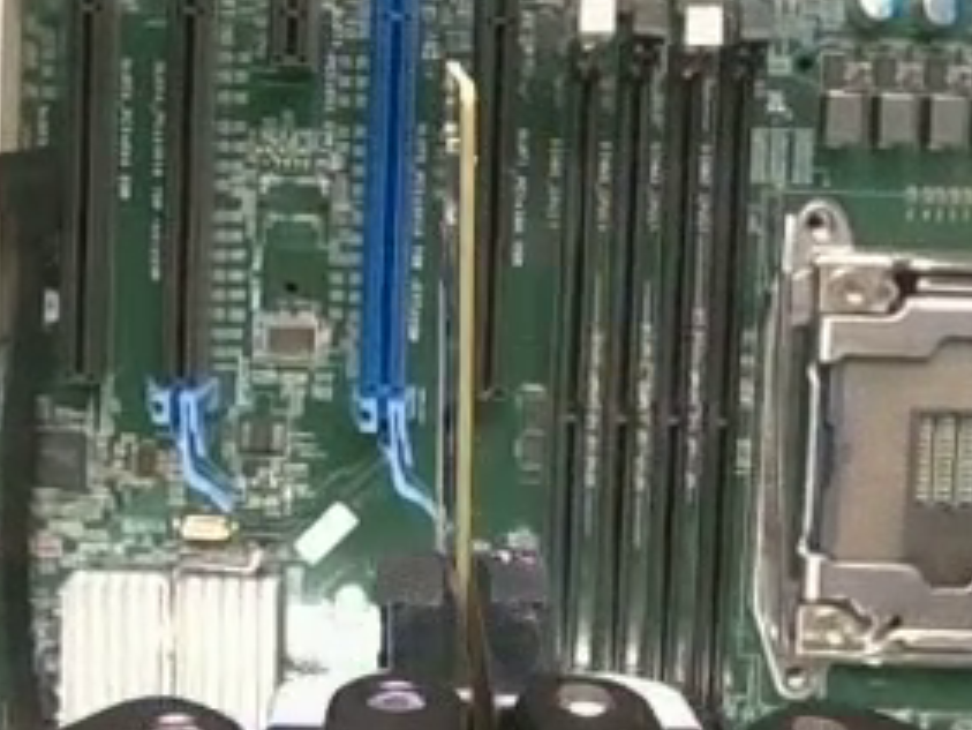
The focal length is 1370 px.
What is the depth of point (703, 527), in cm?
28.1
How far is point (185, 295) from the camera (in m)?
0.277
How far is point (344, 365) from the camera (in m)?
0.285
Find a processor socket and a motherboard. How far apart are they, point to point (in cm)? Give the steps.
Processor socket: pixel (949, 396), depth ≈ 27.9 cm
Motherboard: pixel (658, 174), depth ≈ 28.0 cm
Offset across the image ≈ 7.5 cm
Depth offset = 28.0 - 27.9 = 0.1 cm
Straight-line distance = sqrt(offset across the image^2 + depth offset^2) = sqrt(7.5^2 + 0.1^2) = 7.5 cm
